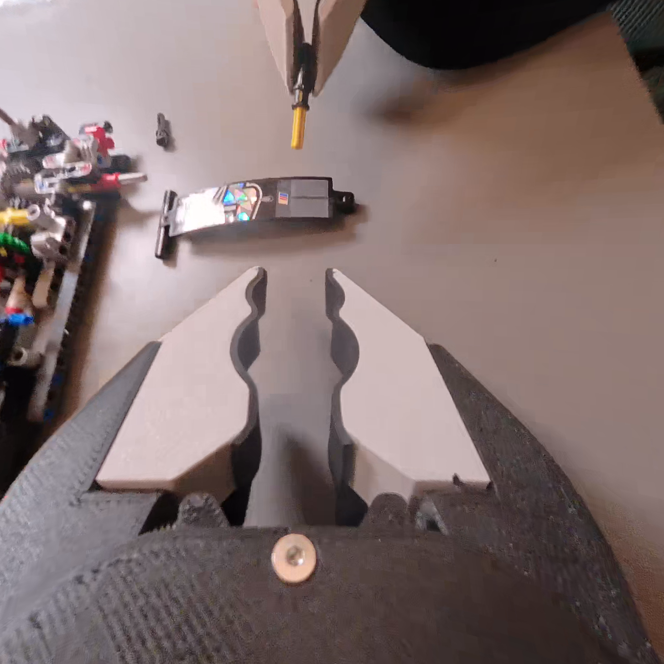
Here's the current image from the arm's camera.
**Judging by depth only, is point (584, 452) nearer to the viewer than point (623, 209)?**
yes

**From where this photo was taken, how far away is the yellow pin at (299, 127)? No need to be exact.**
~14 centimeters

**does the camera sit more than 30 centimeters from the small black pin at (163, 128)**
no

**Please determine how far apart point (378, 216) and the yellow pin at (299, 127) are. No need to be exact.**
~6 centimeters

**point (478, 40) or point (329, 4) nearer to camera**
point (329, 4)

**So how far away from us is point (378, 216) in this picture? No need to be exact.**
~18 centimeters

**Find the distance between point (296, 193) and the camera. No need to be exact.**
~17 centimeters

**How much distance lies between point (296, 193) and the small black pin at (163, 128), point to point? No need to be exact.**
~11 centimeters

